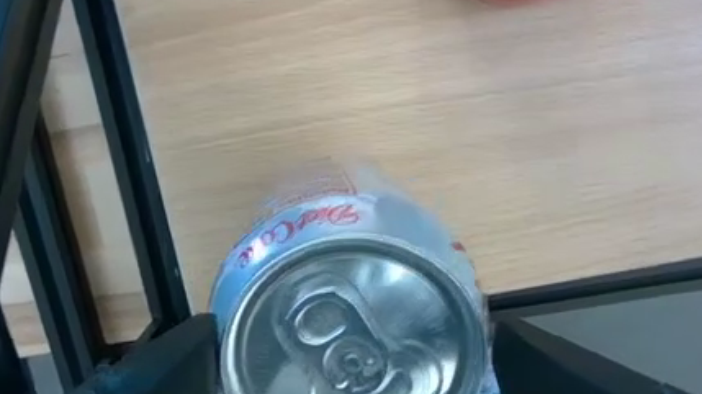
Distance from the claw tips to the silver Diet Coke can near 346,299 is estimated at 0.011m.
